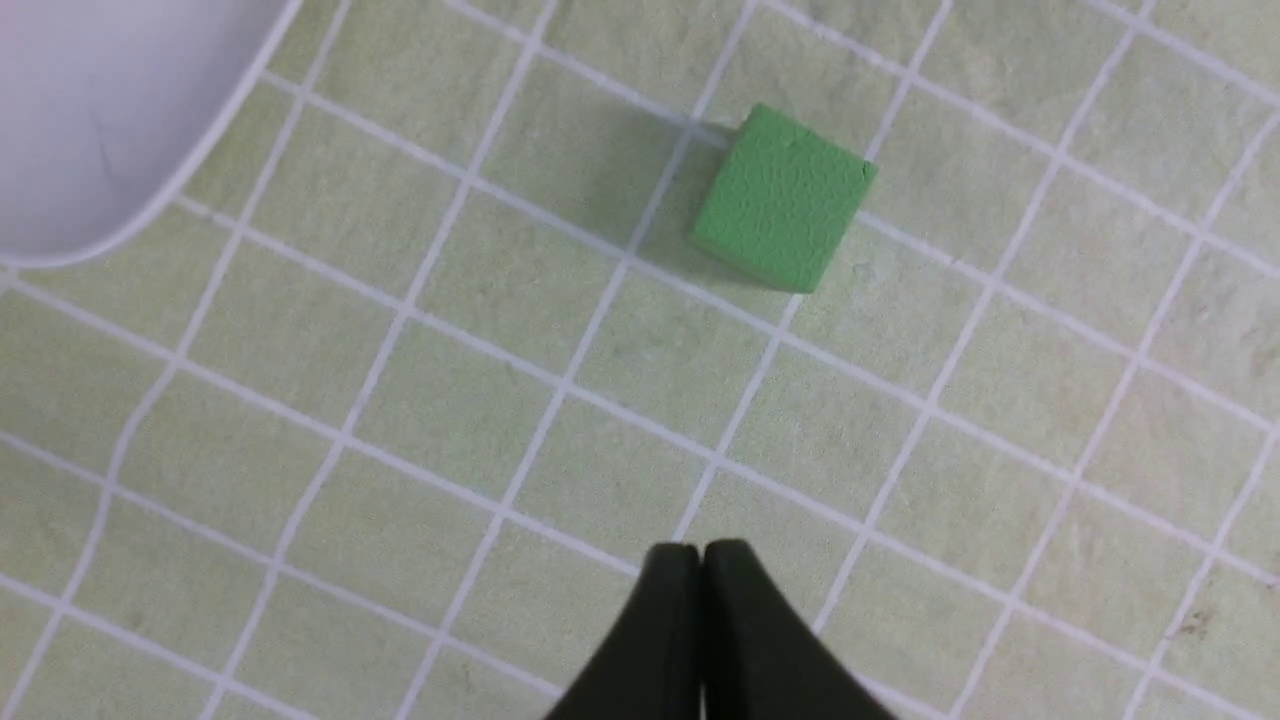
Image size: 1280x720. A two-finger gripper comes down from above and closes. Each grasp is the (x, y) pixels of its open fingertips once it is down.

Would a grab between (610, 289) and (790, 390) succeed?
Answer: No

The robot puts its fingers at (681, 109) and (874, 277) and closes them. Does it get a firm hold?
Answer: Yes

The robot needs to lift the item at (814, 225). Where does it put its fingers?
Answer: [[674, 162], [858, 258]]

